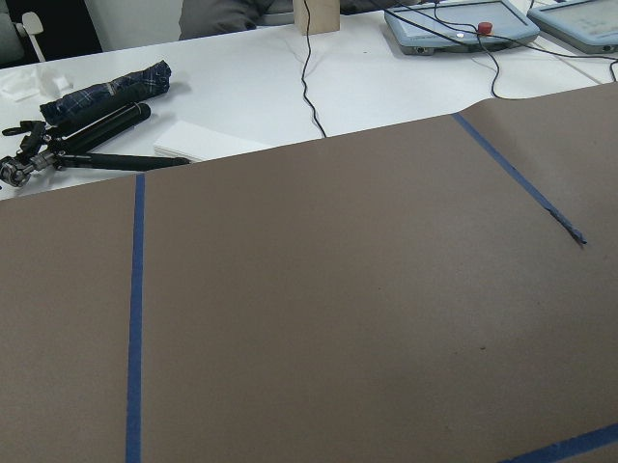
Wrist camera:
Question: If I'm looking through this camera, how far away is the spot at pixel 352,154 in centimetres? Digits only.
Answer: 52.9

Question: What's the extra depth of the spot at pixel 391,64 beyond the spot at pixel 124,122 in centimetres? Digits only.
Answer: 16.3

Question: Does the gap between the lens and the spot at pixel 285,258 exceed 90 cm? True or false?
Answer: false

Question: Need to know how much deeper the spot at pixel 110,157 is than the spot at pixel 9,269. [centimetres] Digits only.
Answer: 24.9

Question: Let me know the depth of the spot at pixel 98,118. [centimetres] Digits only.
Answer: 75.3

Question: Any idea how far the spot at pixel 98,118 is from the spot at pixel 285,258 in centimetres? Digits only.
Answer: 51.9

